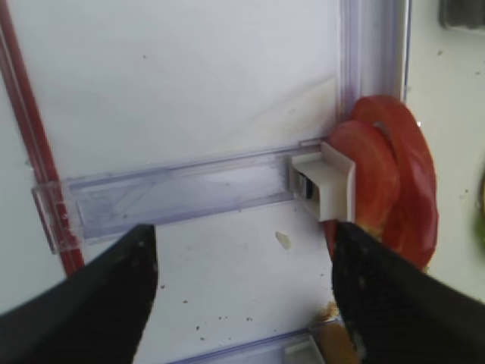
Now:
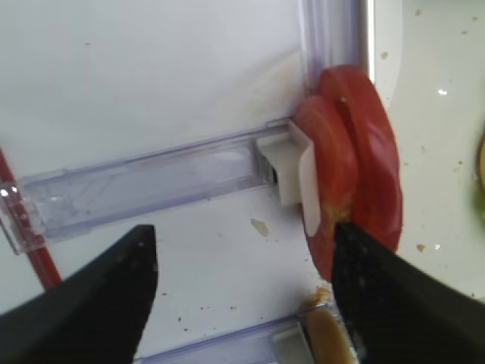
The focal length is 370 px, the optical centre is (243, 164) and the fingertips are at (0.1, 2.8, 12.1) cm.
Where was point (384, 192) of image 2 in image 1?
[422, 212]
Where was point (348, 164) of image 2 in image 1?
[392, 184]
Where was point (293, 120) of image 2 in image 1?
[327, 141]
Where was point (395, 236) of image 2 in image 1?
[428, 254]
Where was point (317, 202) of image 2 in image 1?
[354, 217]
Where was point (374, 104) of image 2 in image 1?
[415, 131]
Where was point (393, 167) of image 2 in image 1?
[431, 190]
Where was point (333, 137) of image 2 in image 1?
[377, 158]
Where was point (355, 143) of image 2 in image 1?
[397, 165]
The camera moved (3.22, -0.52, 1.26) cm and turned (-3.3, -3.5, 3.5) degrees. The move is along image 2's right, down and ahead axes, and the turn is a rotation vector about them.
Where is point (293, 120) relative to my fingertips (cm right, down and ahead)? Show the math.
Same point in image 1: (327, 141)
Lens distortion: small
Without the rotation = (327, 141) rotated by (3.3, 3.5, -3.5) degrees = (349, 113)
Shift in x = 349 − 293 = 56 px
Pixels from centre = 349 − 243 = 106 px
Depth = (focal length × move right − pixels from centre × move ahead) / shift = (370 × 3.22 − 106 × 1.26) / 56 = (1191.4 − 133.56) / 56 = 1057.84 / 56 = 18.9 cm
Right of the camera = (x − centre x) × depth / focal length = (293 − 243) × 18.9 / 370 = 2.6 cm
Down from the camera = (y − centre y) × depth / focal length = (120 − 164) × 18.9 / 370 = -2.2 cm
Offset = (right, down, depth) − fingertips = (2.6, -2.2, 18.9) − (0.1, 2.8, 12.1) = (2.5, -5.0, 6.8) cm
Is that point where the fingertips would close? no
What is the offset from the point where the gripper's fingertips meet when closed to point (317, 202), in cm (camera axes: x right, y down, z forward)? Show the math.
Same point in image 1: (354, 217)
Lens distortion: small
Without the rotation = (354, 217) rotated by (3.3, 3.5, -3.5) degrees = (381, 189)
Shift in x = 381 − 317 = 64 px
Pixels from centre = 381 − 243 = 138 px
Depth = (focal length × move right − pixels from centre × move ahead) / shift = (370 × 3.22 − 138 × 1.26) / 64 = (1191.4 − 173.88) / 64 = 1017.52 / 64 = 15.9 cm
Right of the camera = (x − centre x) × depth / focal length = (317 − 243) × 15.9 / 370 = 3.2 cm
Down from the camera = (y − centre y) × depth / focal length = (202 − 164) × 15.9 / 370 = 1.6 cm
Offset = (right, down, depth) − fingertips = (3.2, 1.6, 15.9) − (0.1, 2.8, 12.1) = (3.1, -1.2, 3.8) cm
Is that point where the fingertips would close? no
